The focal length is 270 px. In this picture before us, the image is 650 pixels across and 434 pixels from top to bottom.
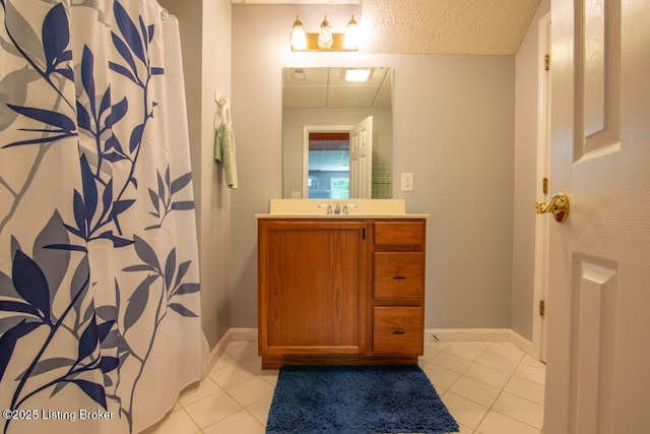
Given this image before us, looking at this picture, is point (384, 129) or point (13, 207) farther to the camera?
point (384, 129)

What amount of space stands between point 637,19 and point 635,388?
0.59 m

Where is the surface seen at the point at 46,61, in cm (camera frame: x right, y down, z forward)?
(-71, -40, 69)

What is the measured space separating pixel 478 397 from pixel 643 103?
139cm

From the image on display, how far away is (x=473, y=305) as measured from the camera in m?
1.89

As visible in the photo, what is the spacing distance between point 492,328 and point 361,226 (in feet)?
4.28

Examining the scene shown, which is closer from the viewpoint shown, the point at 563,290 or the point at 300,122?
the point at 563,290

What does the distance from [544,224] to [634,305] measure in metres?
1.44

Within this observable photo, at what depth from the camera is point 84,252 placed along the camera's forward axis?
2.44ft

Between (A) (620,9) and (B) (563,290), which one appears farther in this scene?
(B) (563,290)

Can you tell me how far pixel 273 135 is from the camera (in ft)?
6.20

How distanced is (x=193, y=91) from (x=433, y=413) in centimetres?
193

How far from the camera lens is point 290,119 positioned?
6.25ft

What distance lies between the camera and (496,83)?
1869mm

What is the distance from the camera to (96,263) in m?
0.85

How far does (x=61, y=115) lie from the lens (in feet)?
2.30

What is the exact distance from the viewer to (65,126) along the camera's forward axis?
0.71m

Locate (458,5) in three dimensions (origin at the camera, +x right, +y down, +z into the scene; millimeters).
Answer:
(831, -1315, 1663)

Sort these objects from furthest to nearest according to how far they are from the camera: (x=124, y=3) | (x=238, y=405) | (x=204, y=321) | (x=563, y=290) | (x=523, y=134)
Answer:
1. (x=523, y=134)
2. (x=204, y=321)
3. (x=238, y=405)
4. (x=124, y=3)
5. (x=563, y=290)

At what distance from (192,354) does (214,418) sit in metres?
0.29

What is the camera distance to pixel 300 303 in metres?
1.44

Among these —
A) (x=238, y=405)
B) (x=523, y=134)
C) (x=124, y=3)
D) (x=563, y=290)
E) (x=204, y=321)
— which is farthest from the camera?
(x=523, y=134)

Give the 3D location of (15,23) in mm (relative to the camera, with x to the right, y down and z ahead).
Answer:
(-763, -476, 660)
